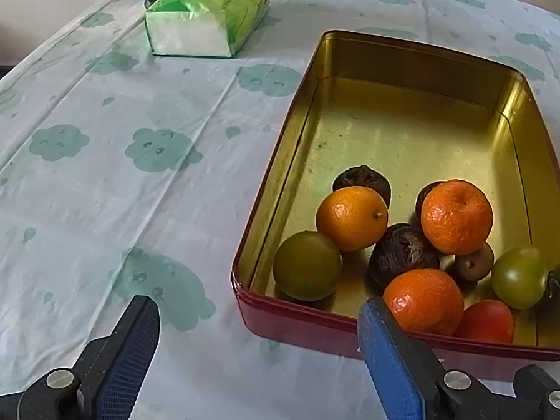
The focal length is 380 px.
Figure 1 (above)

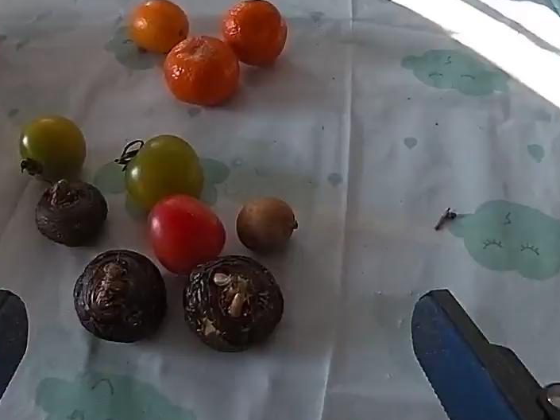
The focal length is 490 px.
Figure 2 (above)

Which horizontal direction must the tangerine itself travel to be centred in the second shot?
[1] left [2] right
[2] right
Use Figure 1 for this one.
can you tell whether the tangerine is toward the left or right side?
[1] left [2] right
[2] right
